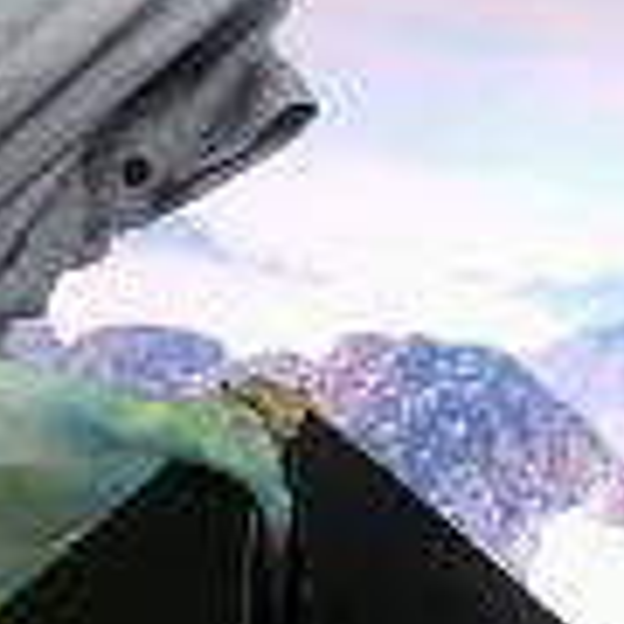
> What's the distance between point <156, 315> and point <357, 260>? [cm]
10.4cm
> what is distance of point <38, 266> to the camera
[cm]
81.2cm
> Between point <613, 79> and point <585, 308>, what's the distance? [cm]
14.5cm
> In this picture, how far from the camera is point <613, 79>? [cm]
84.1cm
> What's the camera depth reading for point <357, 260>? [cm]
79.6cm
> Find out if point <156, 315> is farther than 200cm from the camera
no
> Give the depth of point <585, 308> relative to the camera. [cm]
76.6cm
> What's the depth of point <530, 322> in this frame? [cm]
76.6cm
